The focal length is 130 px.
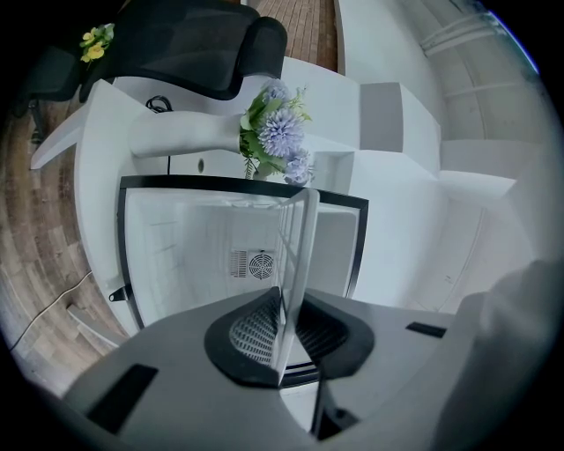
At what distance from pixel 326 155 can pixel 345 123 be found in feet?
0.691

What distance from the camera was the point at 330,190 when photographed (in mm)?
725

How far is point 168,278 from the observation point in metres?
0.262

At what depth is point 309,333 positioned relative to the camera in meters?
0.078

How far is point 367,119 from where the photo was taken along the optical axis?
18.28 inches

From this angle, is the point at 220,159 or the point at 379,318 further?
the point at 220,159

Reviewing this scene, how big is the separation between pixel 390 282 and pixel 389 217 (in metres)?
0.628

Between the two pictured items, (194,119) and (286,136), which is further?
(194,119)

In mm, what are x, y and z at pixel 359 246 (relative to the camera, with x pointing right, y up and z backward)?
(139, -40, -223)

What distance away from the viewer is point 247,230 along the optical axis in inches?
14.99

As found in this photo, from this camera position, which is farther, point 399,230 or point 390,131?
point 399,230

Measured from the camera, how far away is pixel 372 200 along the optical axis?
2.084 ft

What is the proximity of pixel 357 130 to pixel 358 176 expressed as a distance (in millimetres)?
221

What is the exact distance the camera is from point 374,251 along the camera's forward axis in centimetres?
74.1

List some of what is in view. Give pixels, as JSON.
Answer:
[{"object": "shelf", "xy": [295, 263]}]

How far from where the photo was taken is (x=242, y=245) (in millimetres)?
382

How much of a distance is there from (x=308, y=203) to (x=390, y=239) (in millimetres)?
979

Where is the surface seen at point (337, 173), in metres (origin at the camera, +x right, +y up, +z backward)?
(0.303, 0.280, -0.680)
